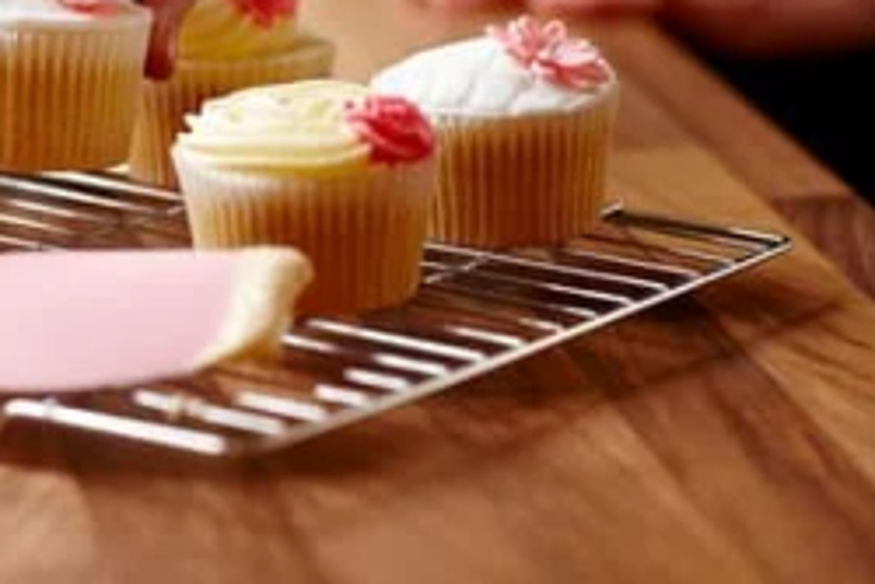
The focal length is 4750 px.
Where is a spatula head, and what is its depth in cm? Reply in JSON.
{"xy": [78, 316], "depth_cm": 115.1}
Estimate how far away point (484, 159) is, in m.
1.294
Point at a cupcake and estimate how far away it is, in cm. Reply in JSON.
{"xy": [316, 183], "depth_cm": 124.6}
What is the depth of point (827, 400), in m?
1.205
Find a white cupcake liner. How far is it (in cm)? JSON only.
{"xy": [320, 225], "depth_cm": 123.8}
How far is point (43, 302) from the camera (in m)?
1.159
